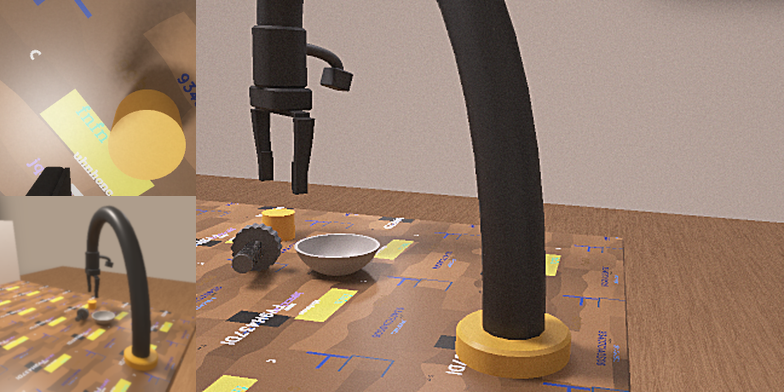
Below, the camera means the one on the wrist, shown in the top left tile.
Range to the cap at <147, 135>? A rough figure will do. 158mm
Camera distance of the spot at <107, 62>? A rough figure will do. 182mm
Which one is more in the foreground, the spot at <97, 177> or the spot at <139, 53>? the spot at <139, 53>
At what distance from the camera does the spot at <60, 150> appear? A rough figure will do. 204mm
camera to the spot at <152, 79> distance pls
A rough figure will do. 181mm
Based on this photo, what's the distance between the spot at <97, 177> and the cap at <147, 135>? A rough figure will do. 62mm
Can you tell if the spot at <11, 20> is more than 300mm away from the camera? no
